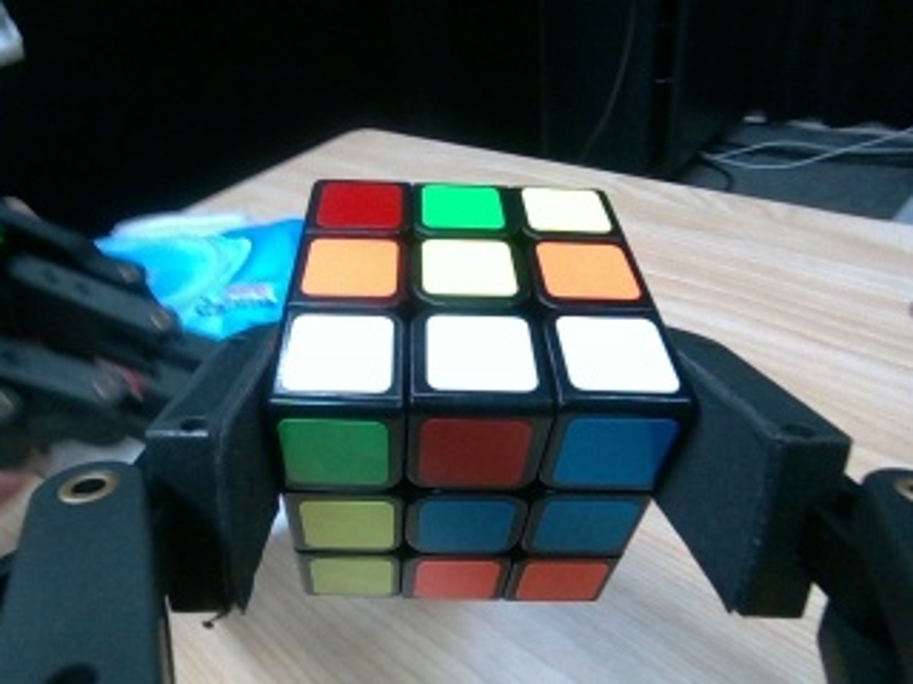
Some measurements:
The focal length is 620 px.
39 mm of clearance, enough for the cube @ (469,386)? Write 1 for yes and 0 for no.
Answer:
0
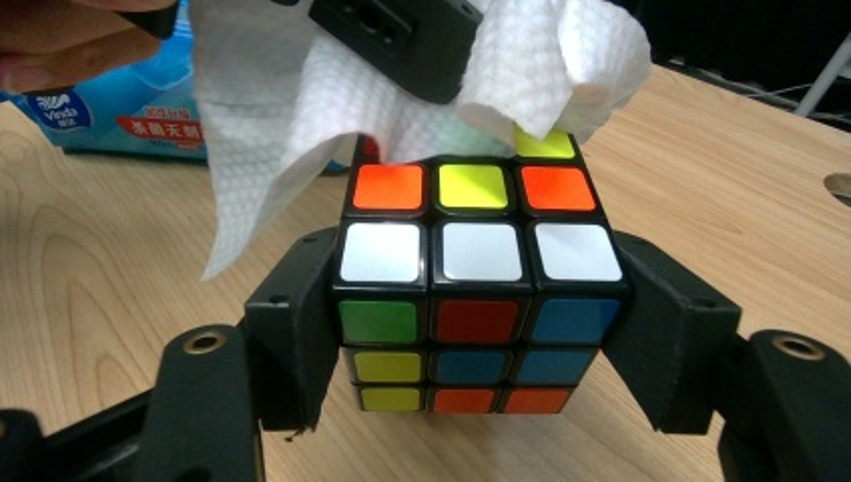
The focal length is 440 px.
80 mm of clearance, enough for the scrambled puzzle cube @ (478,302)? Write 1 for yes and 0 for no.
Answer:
1
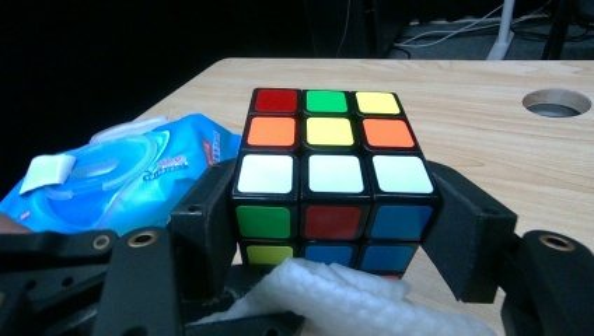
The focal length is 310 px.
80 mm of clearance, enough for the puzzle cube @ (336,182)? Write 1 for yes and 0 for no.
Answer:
1
